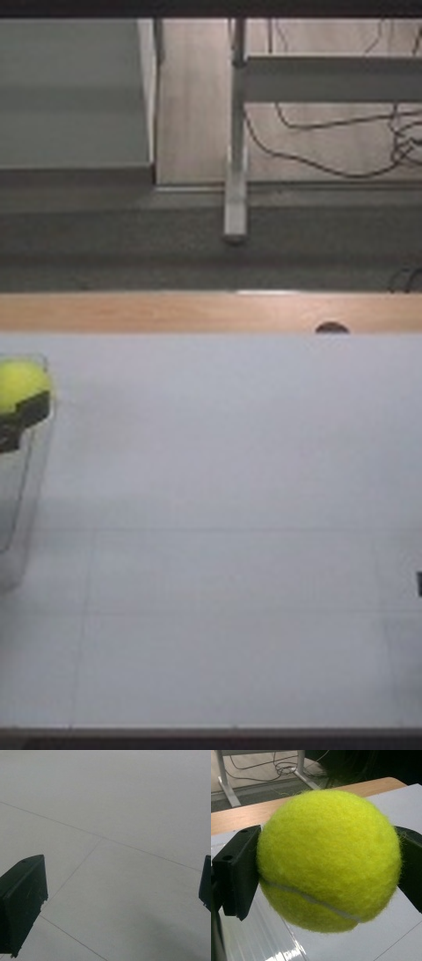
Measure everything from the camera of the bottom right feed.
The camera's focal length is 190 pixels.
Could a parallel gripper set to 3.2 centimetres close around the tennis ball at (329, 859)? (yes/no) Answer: no
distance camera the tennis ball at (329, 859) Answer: 7.6 centimetres
